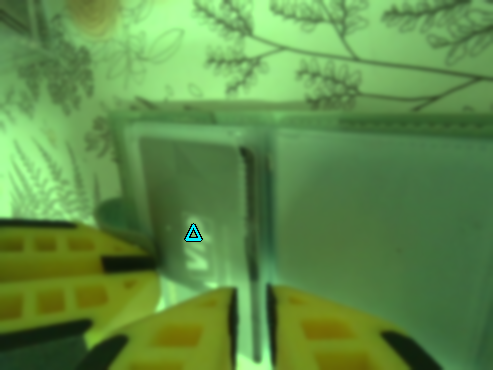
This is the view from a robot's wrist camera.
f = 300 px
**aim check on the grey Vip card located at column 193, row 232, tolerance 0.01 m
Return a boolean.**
False

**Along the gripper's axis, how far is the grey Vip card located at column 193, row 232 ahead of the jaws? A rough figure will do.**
0.03 m

